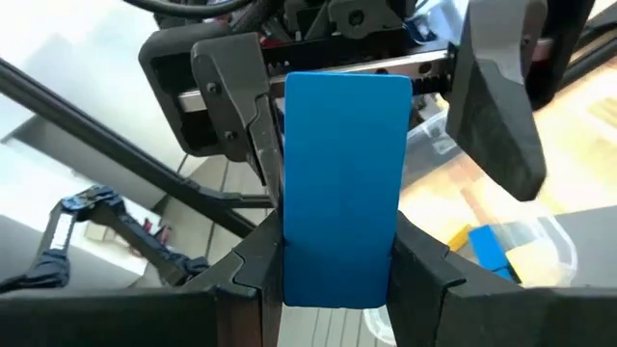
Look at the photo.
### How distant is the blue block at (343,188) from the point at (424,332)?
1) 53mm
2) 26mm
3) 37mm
3

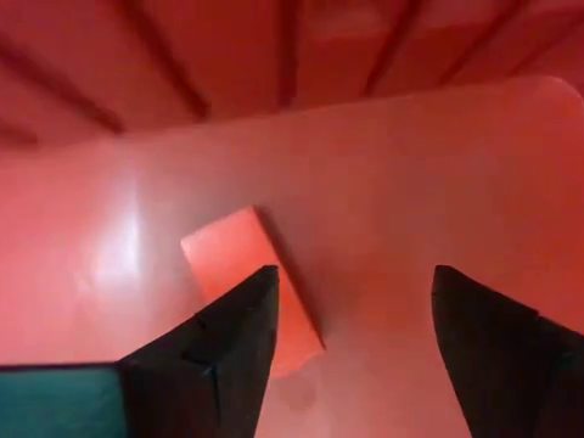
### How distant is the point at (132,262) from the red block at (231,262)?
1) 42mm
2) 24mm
1

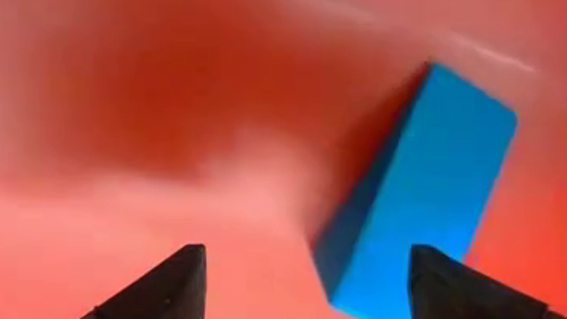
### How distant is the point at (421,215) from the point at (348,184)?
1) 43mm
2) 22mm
2

